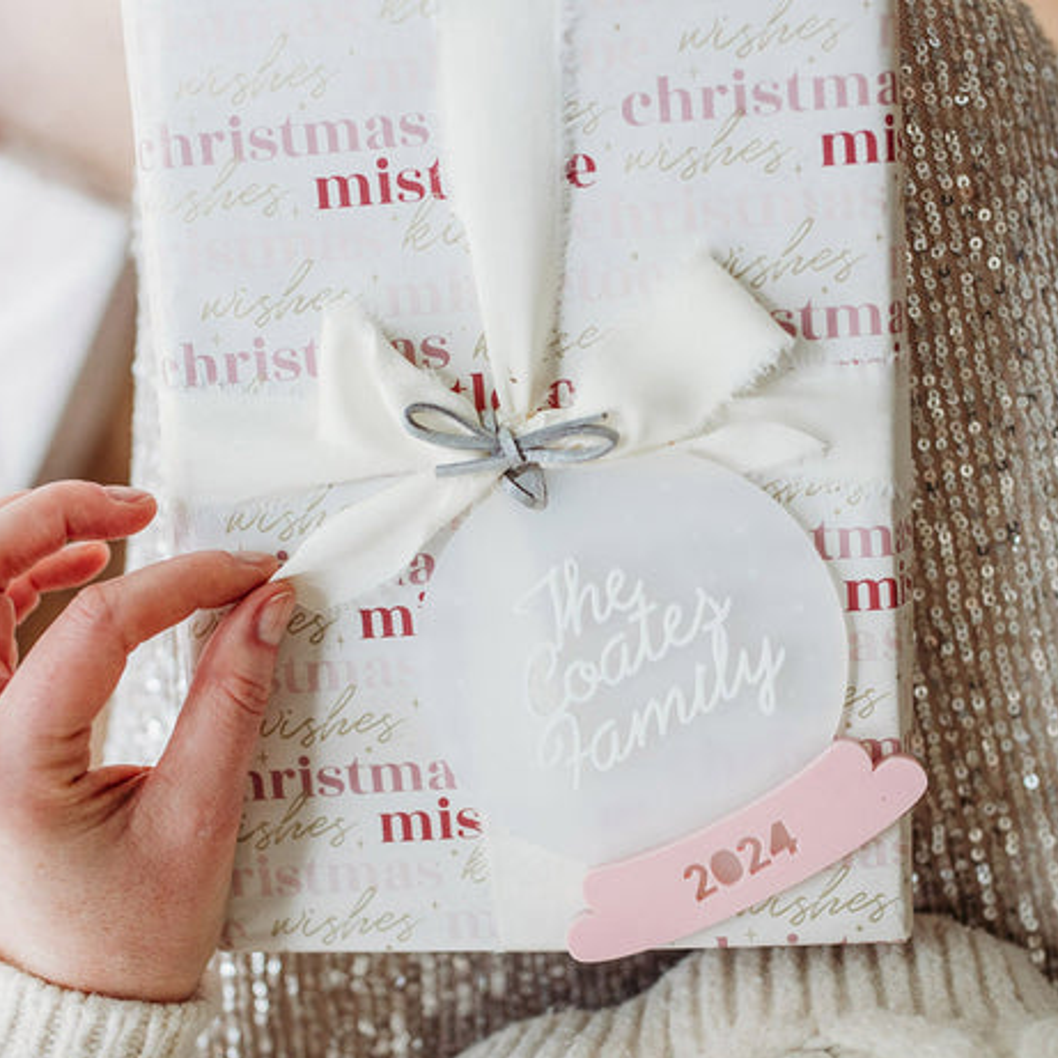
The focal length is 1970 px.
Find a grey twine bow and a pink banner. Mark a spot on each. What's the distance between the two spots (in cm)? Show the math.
Grey twine bow: pixel (512, 446), depth ≈ 42.8 cm
Pink banner: pixel (744, 854), depth ≈ 44.1 cm
Gap across the image ≈ 10.4 cm
Depth gap = 44.1 − 42.8 = 1.3 cm
Distance = √(gap across the image² + depth gap²) = √(10.4² + 1.3²) = 10.5 cm
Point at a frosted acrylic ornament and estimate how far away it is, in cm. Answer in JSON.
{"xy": [632, 655], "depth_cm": 43.4}
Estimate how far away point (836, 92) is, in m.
0.420
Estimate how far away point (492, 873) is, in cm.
45.1
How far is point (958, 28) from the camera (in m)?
0.474
